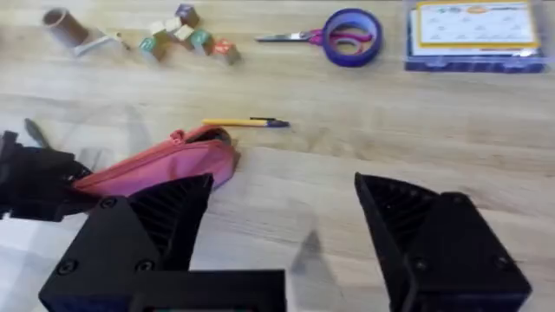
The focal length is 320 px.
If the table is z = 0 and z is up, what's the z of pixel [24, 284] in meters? 0.00
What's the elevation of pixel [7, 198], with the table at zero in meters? 0.16
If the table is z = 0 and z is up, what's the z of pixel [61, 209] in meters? 0.11
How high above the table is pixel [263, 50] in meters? 0.00
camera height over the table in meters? 0.44
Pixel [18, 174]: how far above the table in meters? 0.16
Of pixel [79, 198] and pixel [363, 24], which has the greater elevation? pixel [79, 198]
